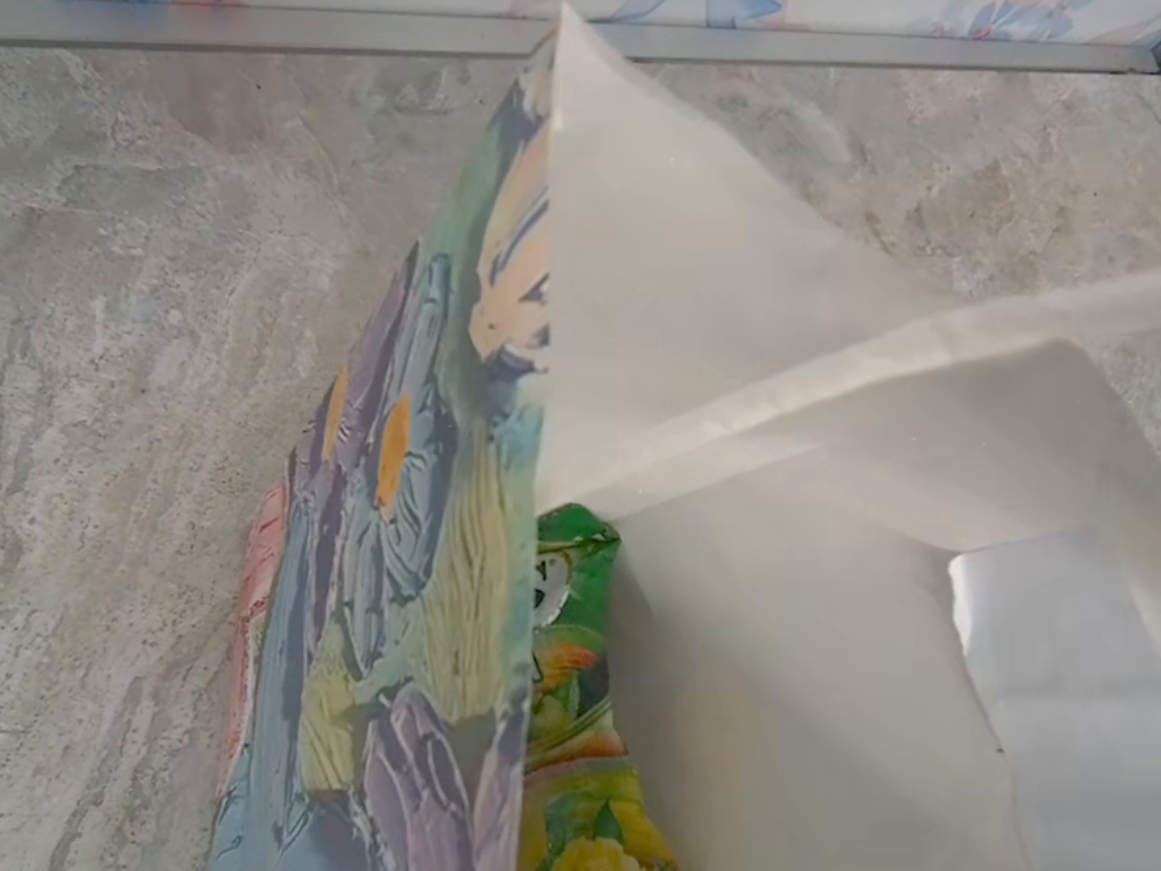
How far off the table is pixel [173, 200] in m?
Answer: 0.000
